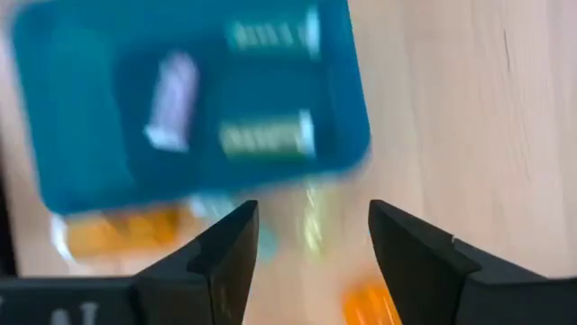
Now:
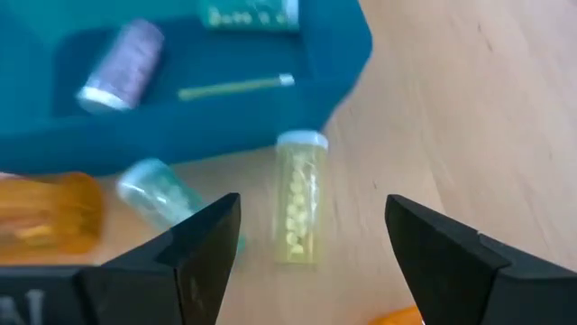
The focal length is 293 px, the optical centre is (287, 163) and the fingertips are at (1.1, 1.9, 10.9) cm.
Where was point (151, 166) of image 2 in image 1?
[208, 193]
